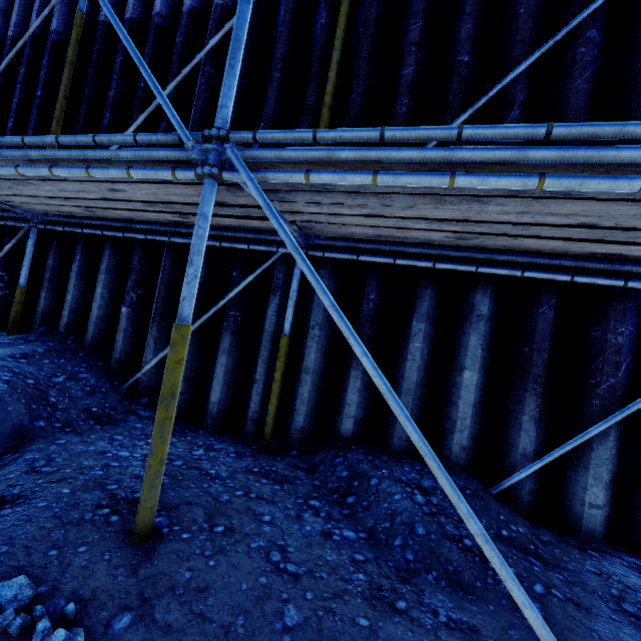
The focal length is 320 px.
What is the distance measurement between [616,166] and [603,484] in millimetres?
2413

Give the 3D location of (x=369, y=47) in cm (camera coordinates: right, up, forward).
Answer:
(51, 289, 339)

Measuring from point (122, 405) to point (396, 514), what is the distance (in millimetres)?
3073

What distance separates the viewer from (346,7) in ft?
11.0

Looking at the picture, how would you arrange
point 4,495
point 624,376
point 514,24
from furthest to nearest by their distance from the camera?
point 514,24 > point 624,376 > point 4,495

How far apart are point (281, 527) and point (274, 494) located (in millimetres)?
397

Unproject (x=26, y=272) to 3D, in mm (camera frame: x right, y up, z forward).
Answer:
(-4056, 656, 4422)

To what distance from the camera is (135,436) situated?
305 cm

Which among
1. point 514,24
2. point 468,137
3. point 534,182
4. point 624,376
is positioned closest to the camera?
point 534,182

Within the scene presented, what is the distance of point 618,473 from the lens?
102 inches

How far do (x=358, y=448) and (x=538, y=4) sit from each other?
4467 millimetres

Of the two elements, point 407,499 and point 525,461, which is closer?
point 407,499

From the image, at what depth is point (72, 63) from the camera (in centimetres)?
455

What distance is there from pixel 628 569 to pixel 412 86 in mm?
4361

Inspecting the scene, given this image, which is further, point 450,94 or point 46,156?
point 450,94

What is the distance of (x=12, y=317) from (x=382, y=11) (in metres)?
5.94

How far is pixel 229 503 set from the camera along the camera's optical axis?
2.21 metres

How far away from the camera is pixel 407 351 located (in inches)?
119

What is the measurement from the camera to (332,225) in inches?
109

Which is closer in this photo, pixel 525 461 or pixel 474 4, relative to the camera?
pixel 525 461

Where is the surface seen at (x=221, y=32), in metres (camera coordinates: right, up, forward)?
(-1.19, 3.49, 3.88)

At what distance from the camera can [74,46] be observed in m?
4.54

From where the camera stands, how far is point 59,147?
186 inches
